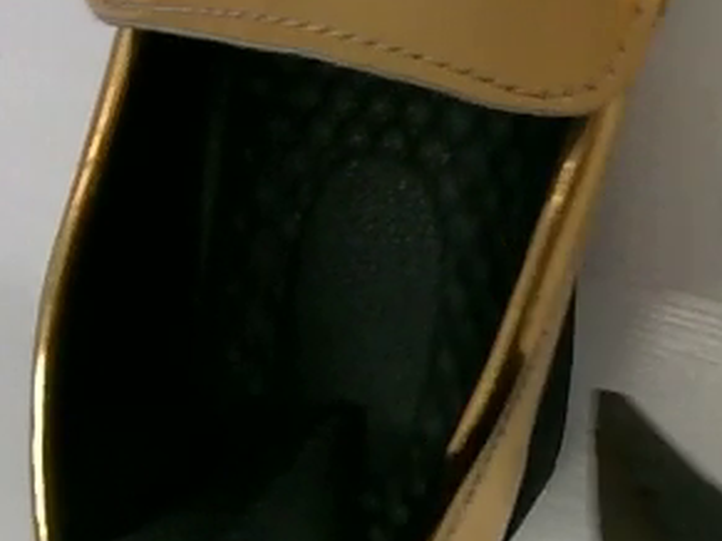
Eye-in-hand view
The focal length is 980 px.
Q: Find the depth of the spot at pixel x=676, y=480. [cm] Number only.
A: 10.1
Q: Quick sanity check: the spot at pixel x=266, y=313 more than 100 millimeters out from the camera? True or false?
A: true
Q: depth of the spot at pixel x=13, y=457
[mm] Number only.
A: 305
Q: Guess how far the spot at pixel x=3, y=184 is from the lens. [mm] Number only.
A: 273
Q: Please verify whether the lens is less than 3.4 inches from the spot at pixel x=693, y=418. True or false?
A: false
